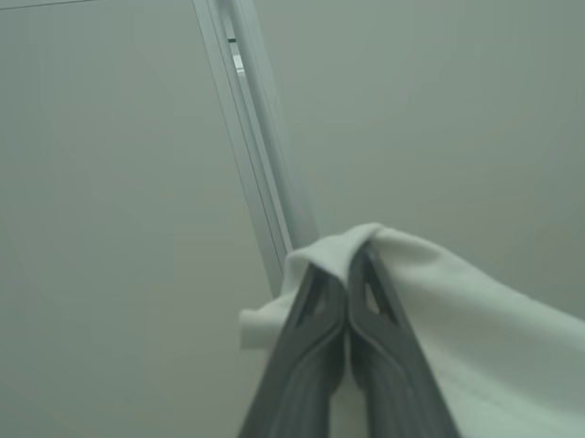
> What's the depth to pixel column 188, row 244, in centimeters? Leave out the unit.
56.1
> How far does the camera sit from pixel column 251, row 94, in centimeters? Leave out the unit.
59.6
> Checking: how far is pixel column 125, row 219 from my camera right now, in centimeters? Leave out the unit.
55.2
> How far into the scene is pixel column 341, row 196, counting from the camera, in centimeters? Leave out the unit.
58.1
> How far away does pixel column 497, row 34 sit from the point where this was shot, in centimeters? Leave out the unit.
62.1
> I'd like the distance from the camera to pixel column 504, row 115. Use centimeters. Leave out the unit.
61.2
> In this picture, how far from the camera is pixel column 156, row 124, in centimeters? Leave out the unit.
57.6
